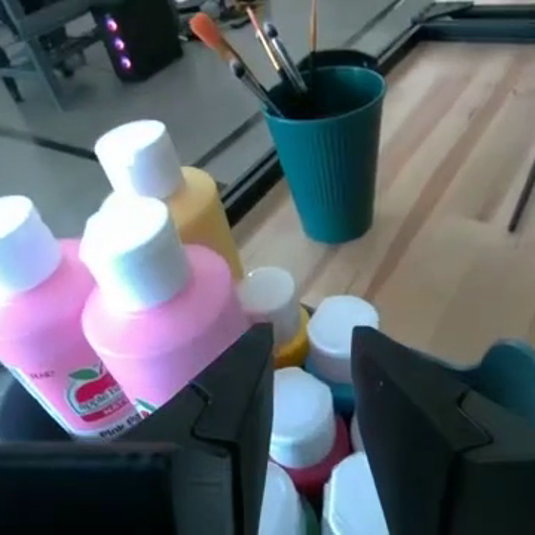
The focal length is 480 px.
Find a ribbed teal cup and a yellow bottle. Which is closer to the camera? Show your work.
Ribbed teal cup: pixel (324, 135), depth ~ 29.3 cm
Yellow bottle: pixel (269, 297), depth ~ 19.3 cm
Comparison: 19.3 < 29.3
Closer to the camera: yellow bottle
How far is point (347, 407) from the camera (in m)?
0.181
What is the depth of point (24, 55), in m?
3.272
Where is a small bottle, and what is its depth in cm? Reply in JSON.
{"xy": [27, 299], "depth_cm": 15.6}
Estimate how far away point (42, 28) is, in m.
2.891
